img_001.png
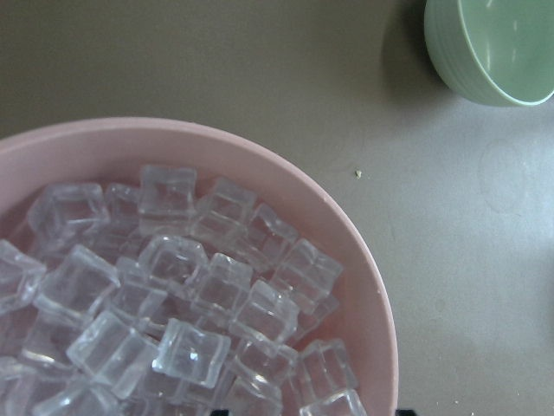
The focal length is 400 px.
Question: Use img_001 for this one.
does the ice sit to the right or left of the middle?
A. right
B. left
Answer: B. left

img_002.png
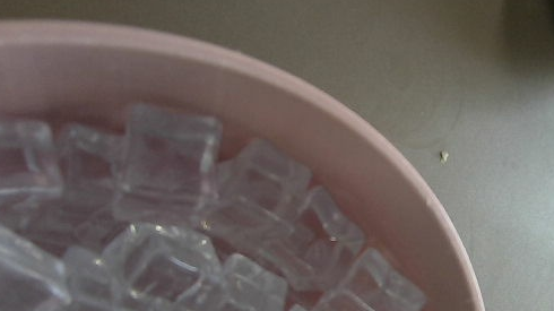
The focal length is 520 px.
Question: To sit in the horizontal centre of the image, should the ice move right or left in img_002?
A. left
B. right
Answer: B. right

